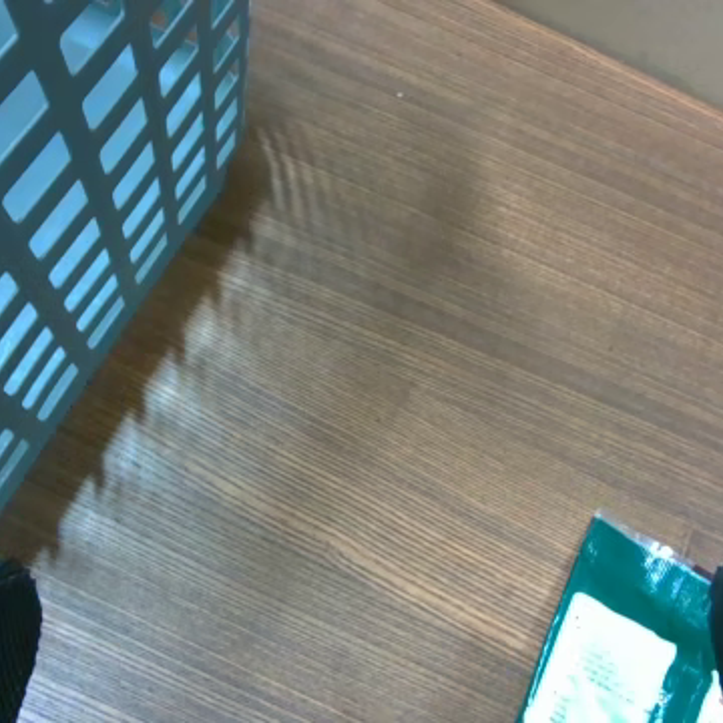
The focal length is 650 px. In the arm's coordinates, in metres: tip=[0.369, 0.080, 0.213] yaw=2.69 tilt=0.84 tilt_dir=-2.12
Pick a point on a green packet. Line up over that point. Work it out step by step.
Green packet: pixel (625, 665)
Going straight down, the gripper lands at: (323, 610)
Offset right in the picture: about 0.140 m
Offset up in the picture: about -0.023 m
Picture right, in the arm's axes = (cos(yaw), sin(yaw)) = (cos(2.69), sin(2.69)) = (-0.900, 0.436)
Picture up, in the arm's axes = (-sin(yaw), cos(yaw)) = (-0.436, -0.900)
Move = offset right * picture right + offset up * picture up = 0.140 * (-0.900, 0.436) + (-0.023) * (-0.436, -0.900) = (-0.116, 0.082) m
New position = tip + move = (0.369, 0.080) + (-0.116, 0.082) = (0.253, 0.162) m
Length of the move = sqrt((-0.116)^2 + 0.082^2) = 0.142 m
Lined up before moving (within 0.02 m)? 0.142 >= 0.02, so no
